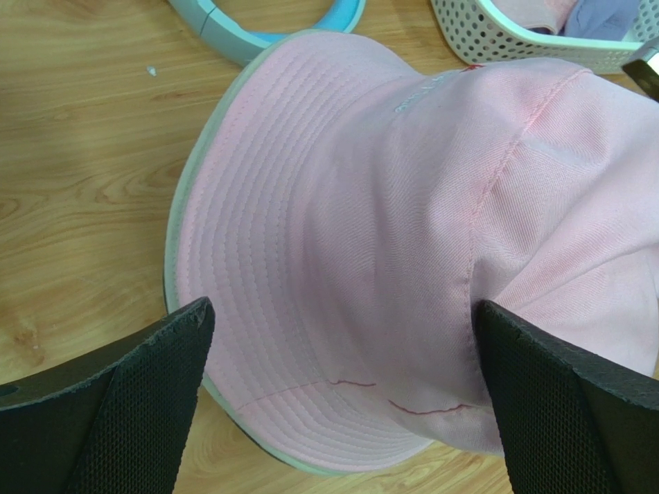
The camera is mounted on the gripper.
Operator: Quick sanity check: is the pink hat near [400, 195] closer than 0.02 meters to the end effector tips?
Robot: no
